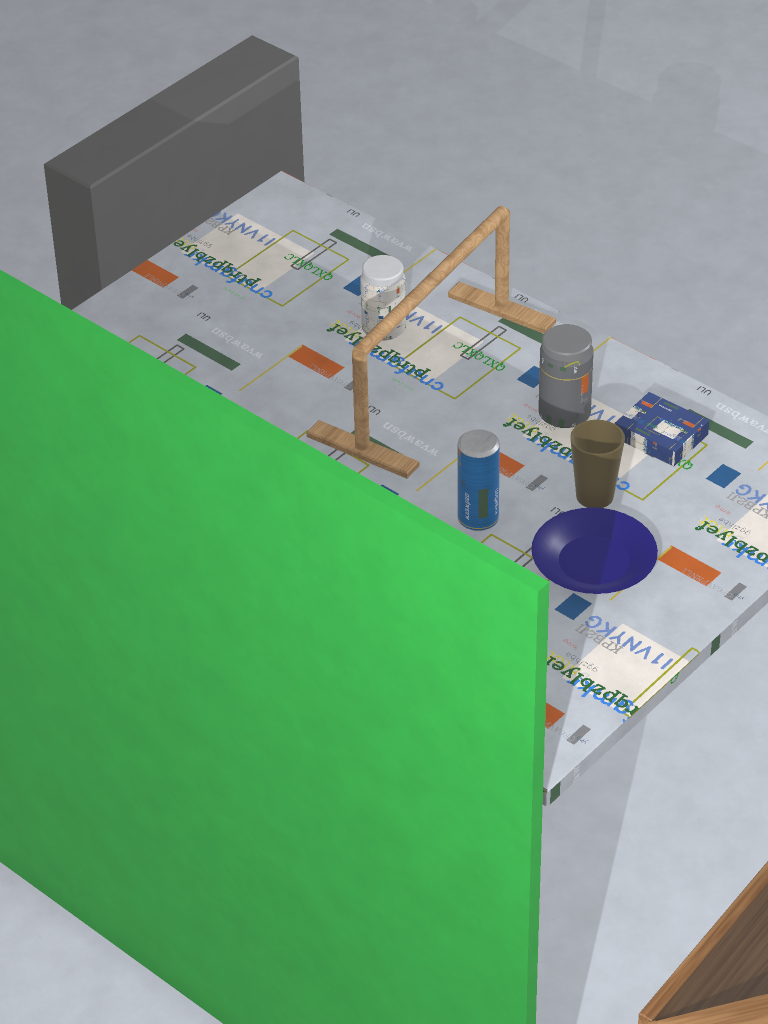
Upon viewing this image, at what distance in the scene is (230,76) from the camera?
4.70m

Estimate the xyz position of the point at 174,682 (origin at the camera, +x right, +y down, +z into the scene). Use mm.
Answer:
(-273, 223, 3555)

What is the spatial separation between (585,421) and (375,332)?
29.4 centimetres

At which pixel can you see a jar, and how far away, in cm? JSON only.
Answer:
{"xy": [565, 376], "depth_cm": 358.1}

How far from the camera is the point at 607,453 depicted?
345.7 cm

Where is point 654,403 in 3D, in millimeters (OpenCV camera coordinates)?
(362, -145, 3642)

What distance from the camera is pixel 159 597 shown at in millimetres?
3462

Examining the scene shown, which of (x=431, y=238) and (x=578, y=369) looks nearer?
(x=578, y=369)

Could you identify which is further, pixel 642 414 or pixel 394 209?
pixel 394 209

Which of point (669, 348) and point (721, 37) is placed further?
point (721, 37)

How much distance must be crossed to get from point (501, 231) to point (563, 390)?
27.2cm

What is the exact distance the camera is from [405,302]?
11.692ft

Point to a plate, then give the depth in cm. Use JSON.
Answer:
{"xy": [594, 550], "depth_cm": 346.7}

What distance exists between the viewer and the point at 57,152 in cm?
566.8

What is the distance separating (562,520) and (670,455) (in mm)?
193

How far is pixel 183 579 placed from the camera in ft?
11.14

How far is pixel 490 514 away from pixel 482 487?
0.170 feet

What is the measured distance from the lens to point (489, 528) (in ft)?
11.48

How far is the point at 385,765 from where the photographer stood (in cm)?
330.6
